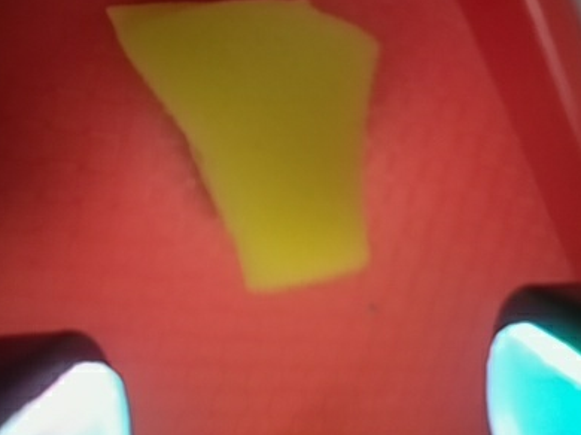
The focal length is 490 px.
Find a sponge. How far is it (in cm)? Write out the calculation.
Pixel: (262, 136)
Opposite edges: (241, 0), (258, 290)
Span in the image = sqrt((258 - 241)^2 + (290 - 0)^2) = 290 px
Physical span ≈ 7.5 cm
Distance from the camera = focal length * physical span / span in the image = 490 * 7.5 / 290 = 12.7 cm
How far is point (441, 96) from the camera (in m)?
0.133
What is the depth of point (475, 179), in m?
0.144
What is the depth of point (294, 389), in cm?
14.3
